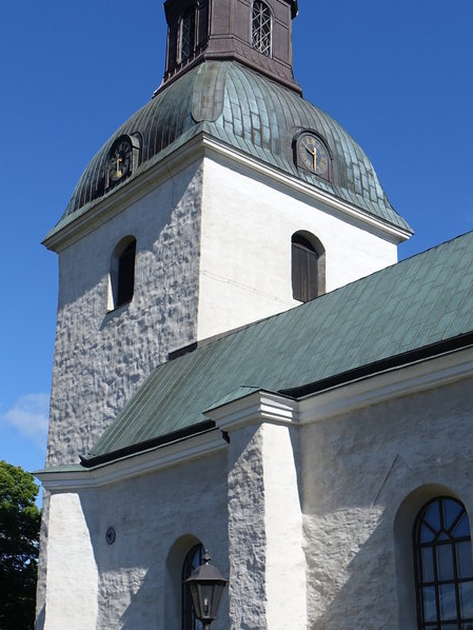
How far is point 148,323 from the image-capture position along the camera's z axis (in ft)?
88.2

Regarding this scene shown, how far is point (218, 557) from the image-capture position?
62.3 feet

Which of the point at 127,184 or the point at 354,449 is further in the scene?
the point at 127,184

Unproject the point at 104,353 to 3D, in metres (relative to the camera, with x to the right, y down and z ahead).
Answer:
(-3.95, 1.17, 28.24)

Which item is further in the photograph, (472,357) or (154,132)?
(154,132)

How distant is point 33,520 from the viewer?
128 ft

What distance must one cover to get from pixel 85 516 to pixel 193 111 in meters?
12.1

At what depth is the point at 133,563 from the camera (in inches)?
845

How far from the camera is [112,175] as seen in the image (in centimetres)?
3003

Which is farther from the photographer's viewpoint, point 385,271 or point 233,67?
point 233,67

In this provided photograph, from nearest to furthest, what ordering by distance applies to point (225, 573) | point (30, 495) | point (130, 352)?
point (225, 573) → point (130, 352) → point (30, 495)

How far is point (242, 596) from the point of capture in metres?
16.9

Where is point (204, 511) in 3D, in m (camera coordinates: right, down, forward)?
(-0.67, 4.18, 19.71)

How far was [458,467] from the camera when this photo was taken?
1536 cm

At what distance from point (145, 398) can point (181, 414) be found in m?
3.21

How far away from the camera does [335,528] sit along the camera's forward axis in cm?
1708

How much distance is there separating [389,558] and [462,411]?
2862mm

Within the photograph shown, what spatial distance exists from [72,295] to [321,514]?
1564 centimetres

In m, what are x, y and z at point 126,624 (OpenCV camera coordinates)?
(-2.55, 7.18, 21.25)

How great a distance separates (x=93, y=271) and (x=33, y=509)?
47.3 ft

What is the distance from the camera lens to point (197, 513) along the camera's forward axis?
19.9m

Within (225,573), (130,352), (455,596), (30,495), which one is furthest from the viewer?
(30,495)

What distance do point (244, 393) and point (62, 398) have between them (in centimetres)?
1259
